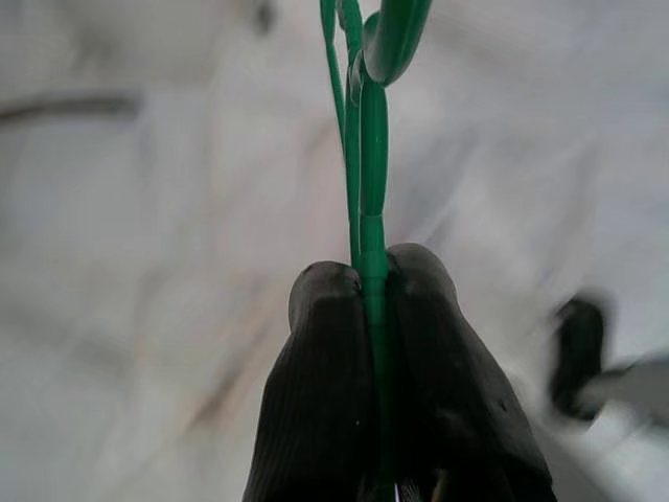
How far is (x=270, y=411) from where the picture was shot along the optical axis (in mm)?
61

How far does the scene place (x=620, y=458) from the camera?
0.61 m

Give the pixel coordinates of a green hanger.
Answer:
[365,156]

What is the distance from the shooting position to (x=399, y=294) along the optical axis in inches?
2.88

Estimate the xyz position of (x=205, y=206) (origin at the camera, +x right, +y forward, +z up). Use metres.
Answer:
(-0.211, 0.669, 0.069)

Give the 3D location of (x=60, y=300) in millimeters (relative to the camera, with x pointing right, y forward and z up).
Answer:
(-517, 782, -93)

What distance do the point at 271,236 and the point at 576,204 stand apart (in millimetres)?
458

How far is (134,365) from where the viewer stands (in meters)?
0.67

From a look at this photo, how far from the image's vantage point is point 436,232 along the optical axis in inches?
25.10

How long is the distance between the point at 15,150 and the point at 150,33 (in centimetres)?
37.7

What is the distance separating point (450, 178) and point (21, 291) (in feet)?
2.70

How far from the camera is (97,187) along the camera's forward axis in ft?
2.67

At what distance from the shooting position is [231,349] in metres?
0.64

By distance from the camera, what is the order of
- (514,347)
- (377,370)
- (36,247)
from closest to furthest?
(377,370), (514,347), (36,247)

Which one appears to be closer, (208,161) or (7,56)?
(208,161)

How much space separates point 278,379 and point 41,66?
1.06m

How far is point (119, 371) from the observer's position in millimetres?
679

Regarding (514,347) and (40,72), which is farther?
(40,72)
